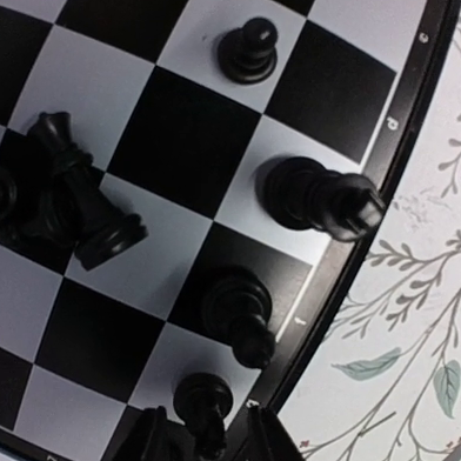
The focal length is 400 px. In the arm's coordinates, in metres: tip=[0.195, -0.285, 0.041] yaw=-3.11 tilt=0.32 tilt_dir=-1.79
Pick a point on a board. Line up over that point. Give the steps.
Board: pixel (41, 353)
Spot straight below the gripper: (208, 424)
Offset right in the image ~ -0.049 m
Offset up in the image ~ 0.010 m
Image right, in the arm's axes = (cos(yaw), sin(yaw)) = (cos(-3.11), sin(-3.11)) = (-1.000, -0.032)
Image up, in the arm's axes = (-sin(yaw), cos(yaw)) = (0.032, -1.000)
Move = offset right * image right + offset up * image up = -0.049 * (-1.000, -0.032) + 0.010 * (0.032, -1.000) = (0.049, -0.008) m
Goal = tip + move = (0.195, -0.285) + (0.049, -0.008) = (0.244, -0.293) m
Distance to move = sqrt(0.049**2 + (-0.008)**2) = 0.050 m
Lined up already (within 0.02 m)? 0.050 >= 0.02, so no
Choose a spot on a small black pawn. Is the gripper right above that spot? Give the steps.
Small black pawn: pixel (248, 57)
Spot straight below the gripper: (208, 424)
Offset right in the image ~ 0.011 m
Offset up in the image ~ 0.092 m
Image right, in the arm's axes = (cos(yaw), sin(yaw)) = (cos(-3.11), sin(-3.11)) = (-1.000, -0.032)
Image up, in the arm's axes = (-sin(yaw), cos(yaw)) = (0.032, -1.000)
Move = offset right * image right + offset up * image up = 0.011 * (-1.000, -0.032) + 0.092 * (0.032, -1.000) = (-0.008, -0.092) m
Goal = tip + move = (0.195, -0.285) + (-0.008, -0.092) = (0.187, -0.377) m
Distance to move = sqrt((-0.008)**2 + (-0.092)**2) = 0.092 m
Lined up (within 0.02 m)? 0.092 >= 0.02, so no
